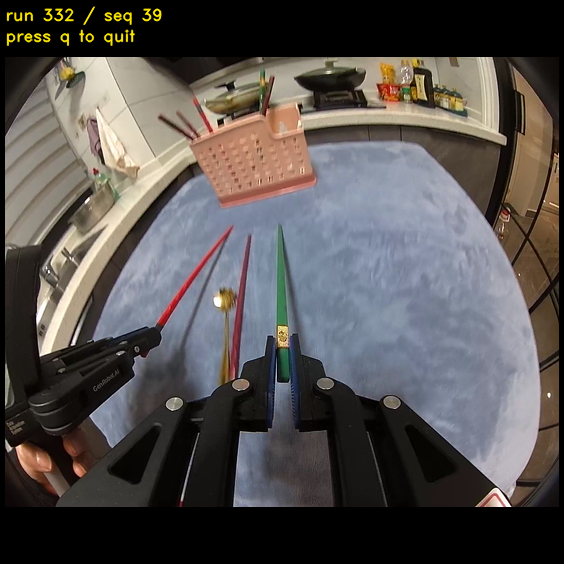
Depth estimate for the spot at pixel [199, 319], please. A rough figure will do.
24 cm
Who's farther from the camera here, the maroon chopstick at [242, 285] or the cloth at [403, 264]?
the maroon chopstick
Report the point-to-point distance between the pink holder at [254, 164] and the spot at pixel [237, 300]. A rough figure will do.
22 cm
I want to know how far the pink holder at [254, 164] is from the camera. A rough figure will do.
30 cm
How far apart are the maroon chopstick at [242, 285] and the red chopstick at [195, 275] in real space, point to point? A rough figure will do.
8 cm
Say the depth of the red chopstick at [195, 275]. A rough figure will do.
28 cm
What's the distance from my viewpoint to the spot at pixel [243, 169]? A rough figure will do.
31 cm
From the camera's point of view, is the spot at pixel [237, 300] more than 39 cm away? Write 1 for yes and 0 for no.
0
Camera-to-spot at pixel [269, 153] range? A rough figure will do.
29 cm
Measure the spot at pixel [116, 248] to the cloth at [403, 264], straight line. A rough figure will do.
61 cm
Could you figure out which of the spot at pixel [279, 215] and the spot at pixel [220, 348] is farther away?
the spot at pixel [279, 215]
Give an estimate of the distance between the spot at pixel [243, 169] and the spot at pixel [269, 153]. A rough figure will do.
5 cm
